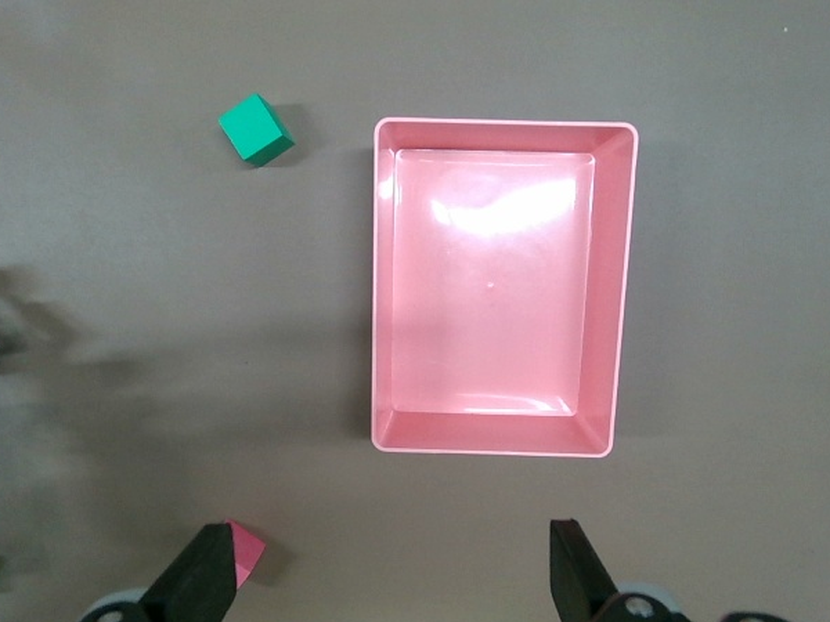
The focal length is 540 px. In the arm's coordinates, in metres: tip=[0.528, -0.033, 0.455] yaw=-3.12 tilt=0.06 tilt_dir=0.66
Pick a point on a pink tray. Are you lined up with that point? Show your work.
Pink tray: at (610, 292)
Where the gripper would land: (434, 324)
Offset right in the picture ≈ 0.179 m
Offset up in the picture ≈ 0.041 m
Picture right, in the arm's axes = (cos(yaw), sin(yaw)) = (cos(-3.12), sin(-3.12)) = (-1.000, -0.022)
Picture up, in the arm's axes = (-sin(yaw), cos(yaw)) = (0.022, -1.000)
Move = offset right × picture right + offset up × picture up = 0.179 × (-1.000, -0.022) + 0.041 × (0.022, -1.000) = (-0.178, -0.045) m
Target = tip + move = (0.528, -0.033) + (-0.178, -0.045) = (0.350, -0.078) m
Distance to move = √((-0.178)² + (-0.045)²) = 0.184 m
Lined up (within 0.02 m)? 0.184 ≥ 0.02, so no
